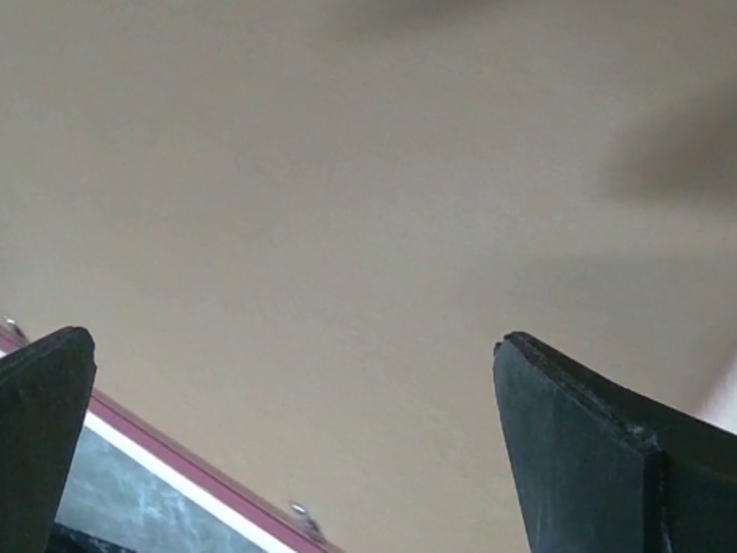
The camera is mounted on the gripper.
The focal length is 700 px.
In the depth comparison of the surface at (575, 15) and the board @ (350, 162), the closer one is the surface at (575, 15).
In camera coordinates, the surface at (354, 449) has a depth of 28 centimeters.
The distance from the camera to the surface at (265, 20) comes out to 21 centimeters.
